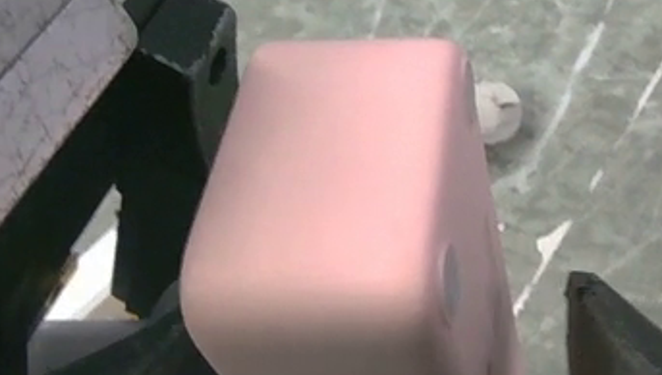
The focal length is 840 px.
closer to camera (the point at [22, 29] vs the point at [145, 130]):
The point at [22, 29].
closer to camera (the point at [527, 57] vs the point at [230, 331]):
The point at [230, 331].
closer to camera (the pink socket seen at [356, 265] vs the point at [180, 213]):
The pink socket seen at [356, 265].
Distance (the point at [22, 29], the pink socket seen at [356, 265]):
4.0cm.
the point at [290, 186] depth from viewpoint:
9.9cm.
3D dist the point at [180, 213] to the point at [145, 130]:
2.3cm.
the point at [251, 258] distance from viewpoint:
9.4cm.
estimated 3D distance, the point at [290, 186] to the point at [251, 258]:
1.0cm.
